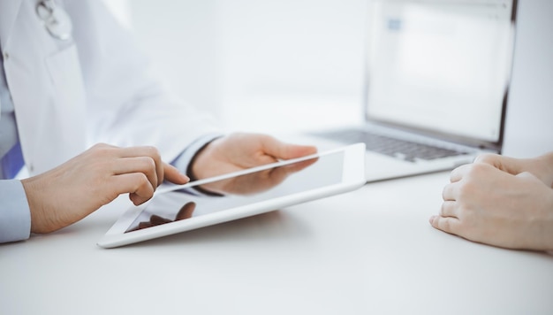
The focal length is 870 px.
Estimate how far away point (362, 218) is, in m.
0.793
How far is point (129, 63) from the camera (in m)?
1.103
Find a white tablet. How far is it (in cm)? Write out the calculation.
Pixel: (241, 194)
Edges: (98, 242), (363, 162)
Apparent span = sqrt((363 - 98)**2 + (242 - 162)**2) = 277 px
Real span ~ 24.4 cm
Depth = focal length * real span / apparent span = 870 * 24.4 / 277 = 76.6 cm
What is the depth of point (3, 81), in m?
0.949
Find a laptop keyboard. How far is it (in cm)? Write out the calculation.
Pixel: (392, 146)
Edges: (316, 134), (465, 153)
Apparent span = sqrt((465 - 316)**2 + (153 - 134)**2) = 150 px
Real span ~ 17.8 cm
Depth = focal length * real span / apparent span = 870 * 17.8 / 150 = 103.2 cm
